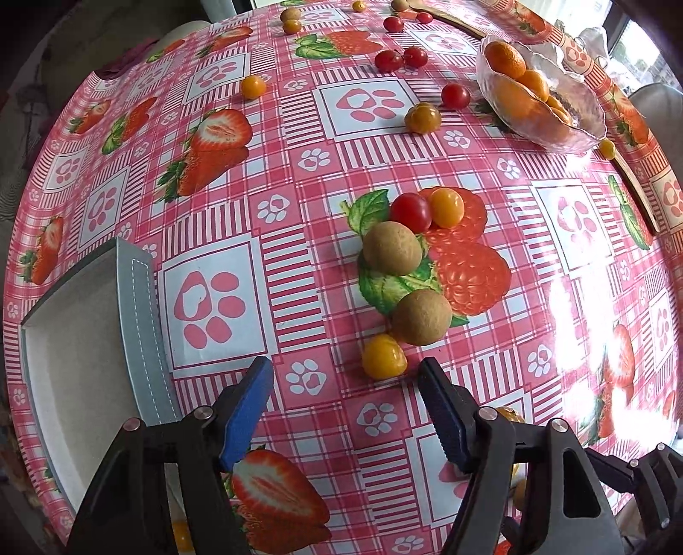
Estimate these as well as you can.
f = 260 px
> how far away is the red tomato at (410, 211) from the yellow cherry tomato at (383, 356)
Around 2.7in.
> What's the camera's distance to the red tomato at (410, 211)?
Around 4.7in.
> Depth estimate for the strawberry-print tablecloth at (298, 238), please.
Around 5.4in.
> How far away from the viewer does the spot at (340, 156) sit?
Around 5.8in.
